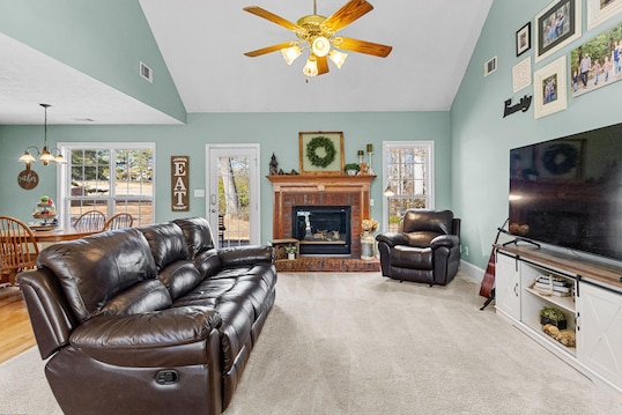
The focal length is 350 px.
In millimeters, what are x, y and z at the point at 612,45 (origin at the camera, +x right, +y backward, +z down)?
(2331, -2583, -1252)

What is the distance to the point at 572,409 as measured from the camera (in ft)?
6.71

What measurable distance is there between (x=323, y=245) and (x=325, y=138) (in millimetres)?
1924

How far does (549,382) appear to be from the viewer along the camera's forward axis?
233cm

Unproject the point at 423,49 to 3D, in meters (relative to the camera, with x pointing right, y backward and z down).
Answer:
(1.69, -5.11, -2.38)

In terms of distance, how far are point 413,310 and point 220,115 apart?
4678 millimetres

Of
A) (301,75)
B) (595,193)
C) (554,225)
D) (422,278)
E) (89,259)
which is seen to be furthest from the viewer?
(301,75)

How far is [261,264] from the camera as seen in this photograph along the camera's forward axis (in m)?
3.76

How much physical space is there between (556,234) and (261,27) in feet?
14.2

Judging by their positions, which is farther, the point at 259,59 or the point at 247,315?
the point at 259,59

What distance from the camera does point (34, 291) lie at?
181 centimetres

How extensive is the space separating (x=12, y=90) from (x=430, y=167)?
613cm

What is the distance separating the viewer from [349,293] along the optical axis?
14.6 feet

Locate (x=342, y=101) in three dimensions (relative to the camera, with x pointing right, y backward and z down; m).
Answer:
(0.56, -6.03, -1.86)

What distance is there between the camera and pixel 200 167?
6.38 m

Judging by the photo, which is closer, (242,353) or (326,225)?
(242,353)

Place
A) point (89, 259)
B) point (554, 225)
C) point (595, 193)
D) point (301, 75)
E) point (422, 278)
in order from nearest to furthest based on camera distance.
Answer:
point (89, 259)
point (595, 193)
point (554, 225)
point (422, 278)
point (301, 75)

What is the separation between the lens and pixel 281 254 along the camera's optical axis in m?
6.02

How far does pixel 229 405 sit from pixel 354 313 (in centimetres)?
181

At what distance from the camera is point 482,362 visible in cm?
261

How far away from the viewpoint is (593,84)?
9.20 ft

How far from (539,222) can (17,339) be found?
476cm

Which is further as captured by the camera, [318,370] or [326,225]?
[326,225]
